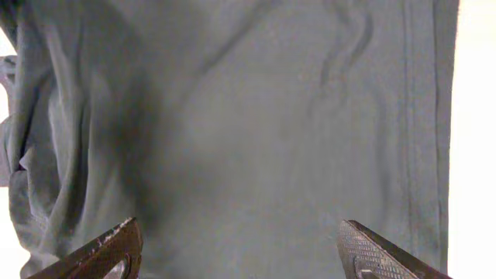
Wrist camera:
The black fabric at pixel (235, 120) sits 256 mm from the camera.
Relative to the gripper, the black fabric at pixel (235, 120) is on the left.
